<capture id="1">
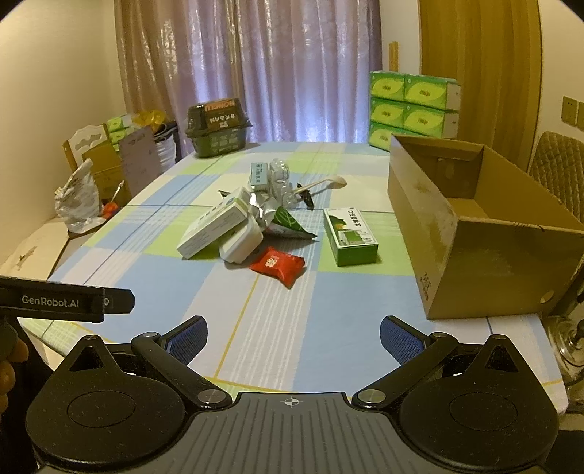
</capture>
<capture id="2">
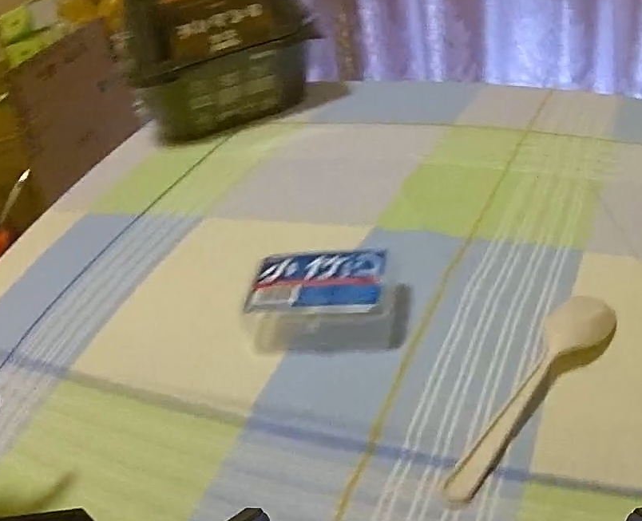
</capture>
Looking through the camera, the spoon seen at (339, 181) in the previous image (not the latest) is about 22.3 in away.
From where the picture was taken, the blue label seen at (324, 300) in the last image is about 12.6 in away.
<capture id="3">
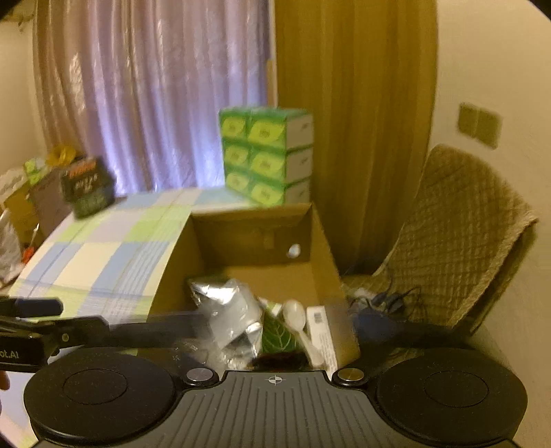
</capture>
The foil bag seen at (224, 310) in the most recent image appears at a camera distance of 13.1 in.
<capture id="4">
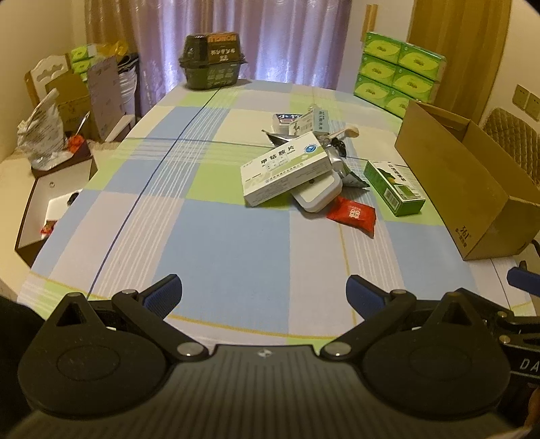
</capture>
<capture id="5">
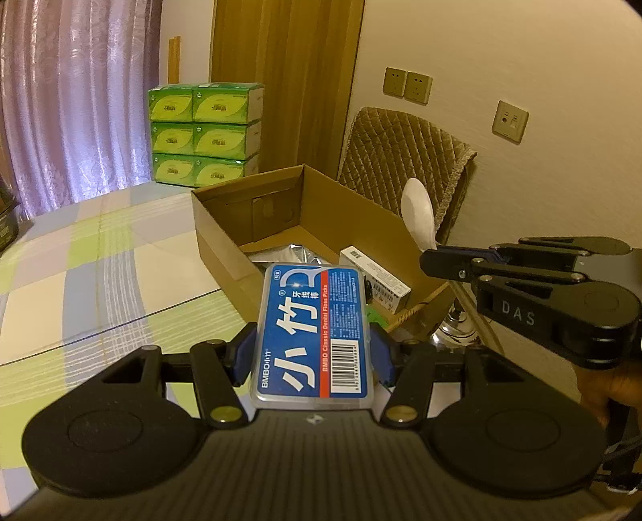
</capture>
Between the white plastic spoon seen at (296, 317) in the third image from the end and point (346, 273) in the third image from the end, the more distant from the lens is point (346, 273) in the third image from the end.
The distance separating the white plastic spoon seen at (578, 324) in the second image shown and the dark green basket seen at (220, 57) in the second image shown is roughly 16.7 in.
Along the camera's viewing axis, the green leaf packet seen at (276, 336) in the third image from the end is 12.3 in out.
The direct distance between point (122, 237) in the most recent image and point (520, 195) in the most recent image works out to 35.9 in.
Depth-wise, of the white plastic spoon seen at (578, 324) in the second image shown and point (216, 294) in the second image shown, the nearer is the white plastic spoon seen at (578, 324) in the second image shown.
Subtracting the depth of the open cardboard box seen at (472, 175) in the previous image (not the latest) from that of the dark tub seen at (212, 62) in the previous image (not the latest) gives 12.8 in.
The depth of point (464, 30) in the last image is 21.5 in.
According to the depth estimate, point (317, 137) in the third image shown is 28.3 in from the camera.
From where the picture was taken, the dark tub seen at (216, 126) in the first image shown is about 29.1 in away.
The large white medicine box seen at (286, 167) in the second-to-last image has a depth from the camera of 12.9 in.
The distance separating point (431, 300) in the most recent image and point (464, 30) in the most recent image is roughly 29.4 in.
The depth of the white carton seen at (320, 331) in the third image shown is 13.1 in.
